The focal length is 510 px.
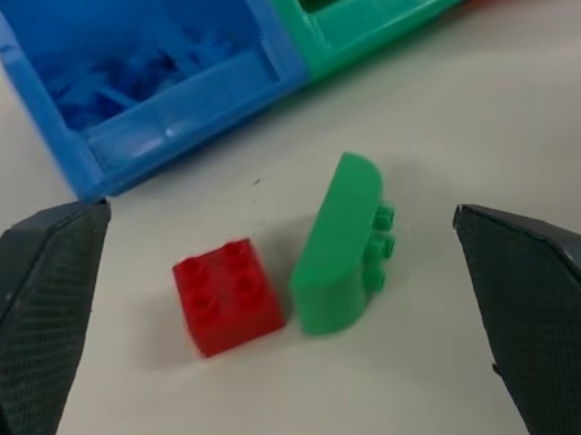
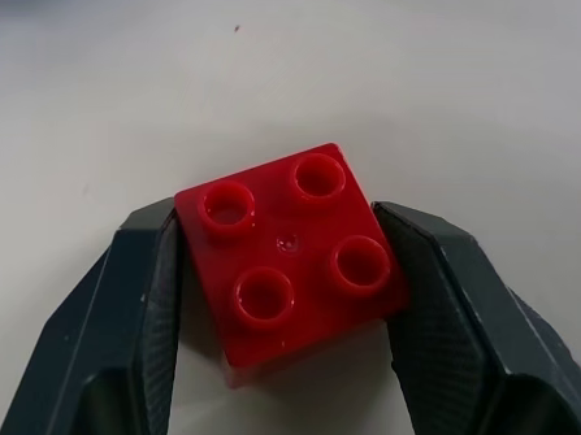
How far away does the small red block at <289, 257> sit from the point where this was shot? 0.086 m
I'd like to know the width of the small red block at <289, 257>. 0.033 m
